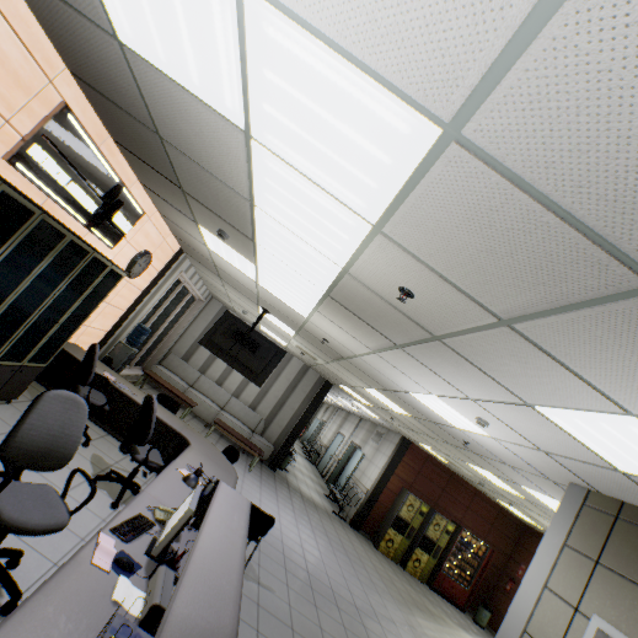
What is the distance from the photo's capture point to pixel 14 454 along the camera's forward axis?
2.75 meters

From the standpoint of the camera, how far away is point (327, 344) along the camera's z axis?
7.24m

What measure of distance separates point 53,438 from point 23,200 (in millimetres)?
1907

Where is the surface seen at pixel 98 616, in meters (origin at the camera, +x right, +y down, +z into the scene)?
(-1.07, 1.44, 1.97)

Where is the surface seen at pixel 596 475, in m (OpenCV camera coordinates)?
(2.80, 1.56, 4.03)

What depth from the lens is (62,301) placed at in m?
4.60

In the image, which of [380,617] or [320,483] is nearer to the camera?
[380,617]

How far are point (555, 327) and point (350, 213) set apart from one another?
135cm

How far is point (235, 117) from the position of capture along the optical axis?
2.32 metres

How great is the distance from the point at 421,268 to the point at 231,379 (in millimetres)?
11128

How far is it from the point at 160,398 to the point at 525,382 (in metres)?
6.30

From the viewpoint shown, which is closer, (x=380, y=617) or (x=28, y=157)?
(x=28, y=157)

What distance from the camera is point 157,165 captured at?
4125 millimetres

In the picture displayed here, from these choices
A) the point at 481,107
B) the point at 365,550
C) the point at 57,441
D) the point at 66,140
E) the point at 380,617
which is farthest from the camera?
the point at 365,550

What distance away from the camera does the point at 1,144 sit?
10.8 ft

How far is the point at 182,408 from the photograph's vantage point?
12.0 m

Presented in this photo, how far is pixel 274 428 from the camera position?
12.8 metres

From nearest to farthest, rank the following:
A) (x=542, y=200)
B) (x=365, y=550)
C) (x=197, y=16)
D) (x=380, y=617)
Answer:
(x=542, y=200) < (x=197, y=16) < (x=380, y=617) < (x=365, y=550)

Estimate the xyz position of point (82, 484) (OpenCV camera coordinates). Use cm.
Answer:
(-270, 189, 458)

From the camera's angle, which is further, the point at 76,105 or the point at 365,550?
the point at 365,550

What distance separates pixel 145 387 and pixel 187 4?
10997 mm

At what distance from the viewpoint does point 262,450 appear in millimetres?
11071

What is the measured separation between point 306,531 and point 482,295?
8236 millimetres
